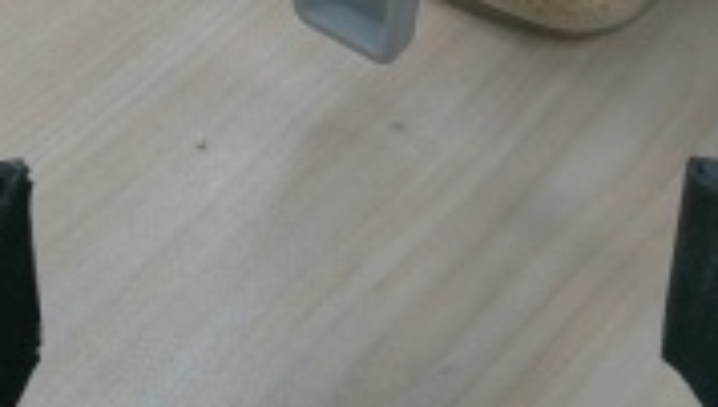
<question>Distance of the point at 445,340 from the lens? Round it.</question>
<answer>15 cm.</answer>
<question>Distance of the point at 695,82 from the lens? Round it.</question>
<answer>18 cm.</answer>
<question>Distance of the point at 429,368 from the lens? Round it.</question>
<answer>15 cm.</answer>
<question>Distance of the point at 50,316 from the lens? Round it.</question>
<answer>15 cm.</answer>
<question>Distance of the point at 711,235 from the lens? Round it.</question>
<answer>9 cm.</answer>
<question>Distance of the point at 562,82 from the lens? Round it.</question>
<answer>18 cm.</answer>
